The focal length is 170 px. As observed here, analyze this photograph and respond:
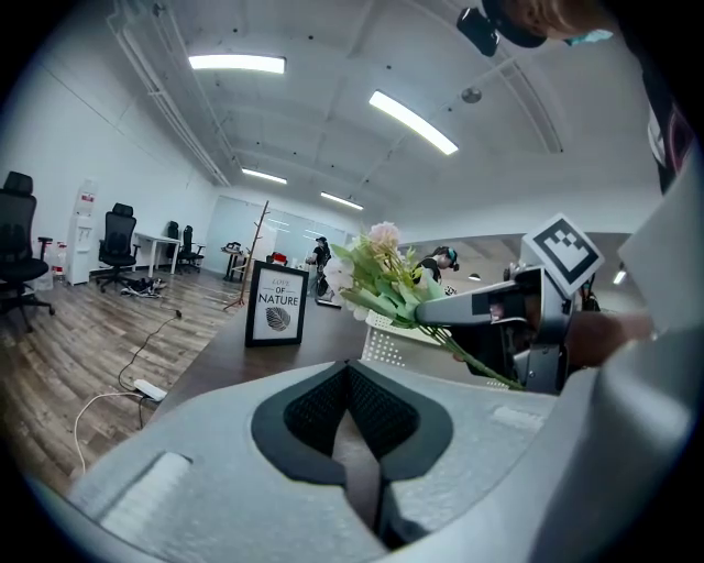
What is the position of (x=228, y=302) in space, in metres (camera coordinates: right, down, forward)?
(-2.081, 0.426, 2.522)

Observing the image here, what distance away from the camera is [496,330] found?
0.418 feet

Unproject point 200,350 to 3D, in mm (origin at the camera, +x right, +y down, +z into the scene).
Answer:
(-1355, 663, 1165)

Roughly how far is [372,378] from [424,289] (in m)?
0.142

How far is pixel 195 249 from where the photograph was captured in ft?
11.930

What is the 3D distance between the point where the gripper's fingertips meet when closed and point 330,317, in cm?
69.1

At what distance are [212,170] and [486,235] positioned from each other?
21.142 ft

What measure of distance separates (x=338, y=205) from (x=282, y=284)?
18.004 ft

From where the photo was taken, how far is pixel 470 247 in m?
3.565

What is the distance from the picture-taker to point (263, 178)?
448.2 centimetres

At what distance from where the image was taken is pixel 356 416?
8.0cm

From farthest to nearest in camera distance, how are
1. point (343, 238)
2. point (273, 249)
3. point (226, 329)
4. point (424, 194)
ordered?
point (343, 238) → point (273, 249) → point (424, 194) → point (226, 329)

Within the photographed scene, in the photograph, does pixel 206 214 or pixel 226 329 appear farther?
pixel 206 214

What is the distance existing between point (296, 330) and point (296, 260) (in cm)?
475.0

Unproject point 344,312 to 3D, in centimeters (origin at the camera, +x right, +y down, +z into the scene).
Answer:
(-1.8, 19.6, 93.4)

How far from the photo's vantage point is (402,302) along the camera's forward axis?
184 millimetres

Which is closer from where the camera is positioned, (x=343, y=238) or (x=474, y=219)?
(x=474, y=219)

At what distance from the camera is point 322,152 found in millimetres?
3440

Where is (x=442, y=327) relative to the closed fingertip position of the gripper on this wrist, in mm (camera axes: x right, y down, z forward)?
(90, -3, 46)

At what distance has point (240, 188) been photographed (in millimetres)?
4291

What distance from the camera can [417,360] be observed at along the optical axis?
26.8 centimetres

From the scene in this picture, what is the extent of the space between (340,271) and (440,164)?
390.5 centimetres

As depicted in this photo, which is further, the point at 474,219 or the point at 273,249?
the point at 273,249

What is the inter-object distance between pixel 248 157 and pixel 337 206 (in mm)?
3128

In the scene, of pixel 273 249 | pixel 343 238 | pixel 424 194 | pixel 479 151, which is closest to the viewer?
pixel 479 151

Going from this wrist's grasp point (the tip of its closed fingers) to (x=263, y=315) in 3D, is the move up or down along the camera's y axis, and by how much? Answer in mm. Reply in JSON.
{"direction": "down", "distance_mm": 36}

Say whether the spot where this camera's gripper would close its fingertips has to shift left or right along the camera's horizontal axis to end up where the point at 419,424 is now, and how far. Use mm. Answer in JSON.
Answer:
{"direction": "right", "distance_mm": 17}
